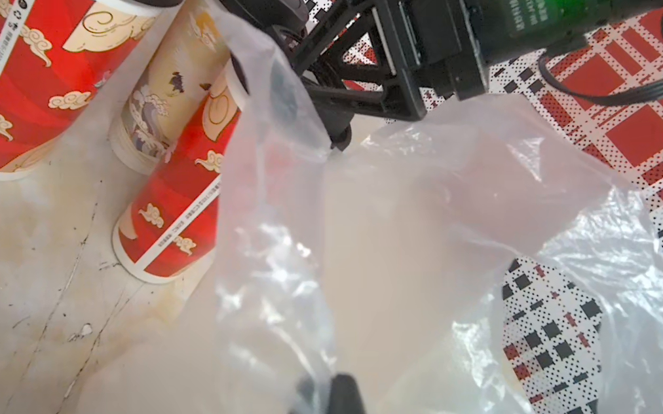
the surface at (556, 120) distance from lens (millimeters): 762
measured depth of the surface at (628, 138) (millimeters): 691
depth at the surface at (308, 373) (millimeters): 73
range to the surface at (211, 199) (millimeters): 279
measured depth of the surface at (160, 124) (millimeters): 332
